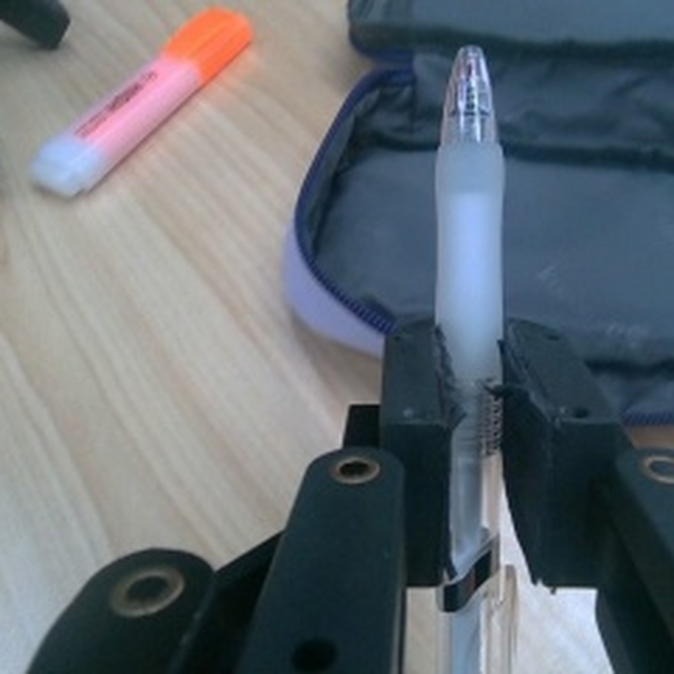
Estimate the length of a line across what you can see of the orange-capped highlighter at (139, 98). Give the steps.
Actual size ≈ 2.3 cm
Endpoints: (125, 82), (162, 124)
Size in pixels = √((162 - 125)² + (124 - 82)²) = 56 px
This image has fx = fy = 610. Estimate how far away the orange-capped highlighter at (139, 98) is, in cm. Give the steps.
Distance from the camera = focal length × actual size / size in pixels = 610 × 2.3 / 56 = 25.1 cm
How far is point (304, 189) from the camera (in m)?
0.18
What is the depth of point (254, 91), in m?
0.28
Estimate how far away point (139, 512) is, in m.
0.18
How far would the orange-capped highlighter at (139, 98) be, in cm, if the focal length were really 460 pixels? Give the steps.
Distance from the camera = focal length × actual size / size in pixels = 460 × 2.3 / 56 = 18.9 cm
